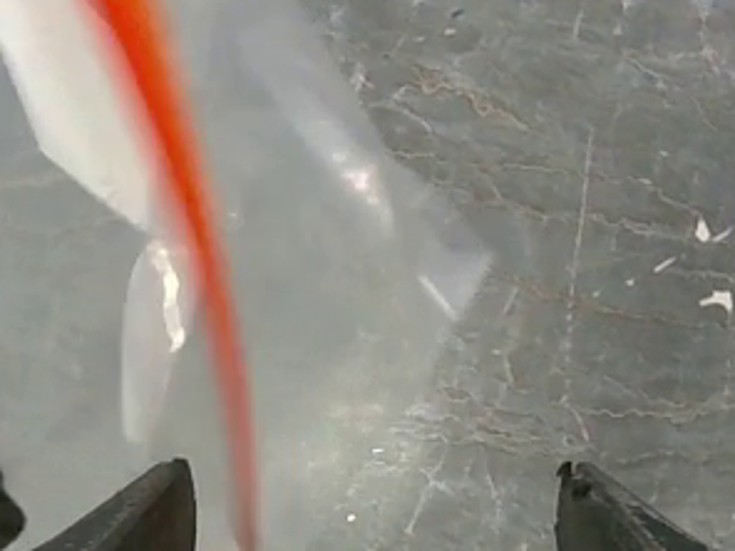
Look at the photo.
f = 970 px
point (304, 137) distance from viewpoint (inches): 15.4
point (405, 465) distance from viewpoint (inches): 14.1
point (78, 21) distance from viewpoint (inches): 17.0
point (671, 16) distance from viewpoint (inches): 14.1
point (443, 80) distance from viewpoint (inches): 14.9
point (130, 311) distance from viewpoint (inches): 15.8
